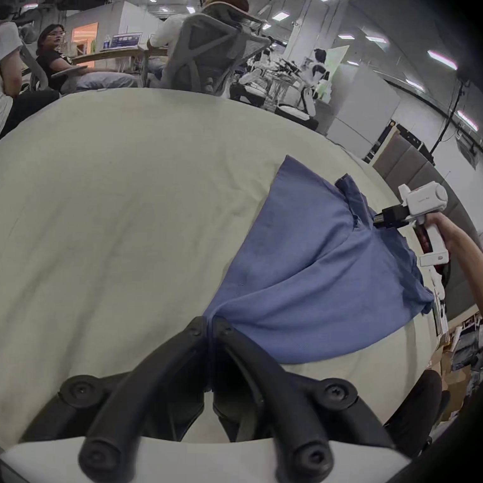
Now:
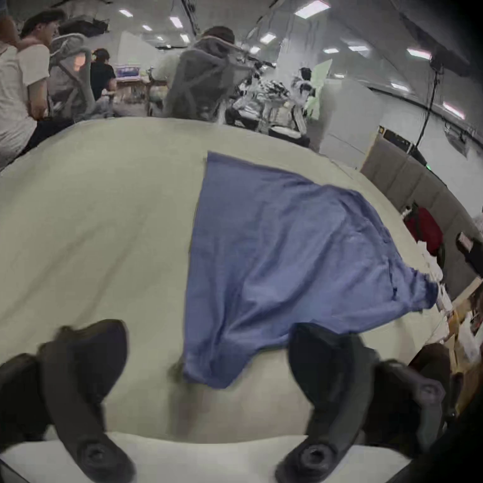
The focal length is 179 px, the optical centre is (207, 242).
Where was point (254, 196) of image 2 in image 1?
[271, 201]
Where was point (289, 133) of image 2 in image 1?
[297, 114]
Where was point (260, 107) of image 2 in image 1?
[267, 84]
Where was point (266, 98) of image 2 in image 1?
[275, 75]
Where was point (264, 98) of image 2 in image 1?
[272, 75]
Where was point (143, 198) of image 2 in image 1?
[120, 204]
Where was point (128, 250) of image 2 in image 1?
[97, 297]
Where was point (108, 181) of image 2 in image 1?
[78, 176]
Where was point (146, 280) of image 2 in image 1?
[123, 346]
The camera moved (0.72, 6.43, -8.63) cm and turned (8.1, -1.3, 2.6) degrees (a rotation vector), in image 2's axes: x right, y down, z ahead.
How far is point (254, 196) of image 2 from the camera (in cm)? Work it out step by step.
Match in image 1: (271, 201)
Lens distortion: small
With the camera's turn undone = (271, 201) rotated by (-8.1, 1.3, -2.6) degrees = (273, 224)
Disparity in y = 224 − 196 = 28 px
Pixels from centre = 224 − 242 = -18 px
Depth = (focal length × move down − pixels from centre × move ahead) ÷ disparity = (179 × 6.43 − (-18) × (-8.63)) ÷ 28 = (1150.97 − 155.34) ÷ 28 = 995.63 ÷ 28 = 35.6 cm
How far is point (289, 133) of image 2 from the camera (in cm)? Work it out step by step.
Match in image 1: (297, 114)
Lens distortion: too large to triangulate
Estimated depth ≈ 239.8 cm
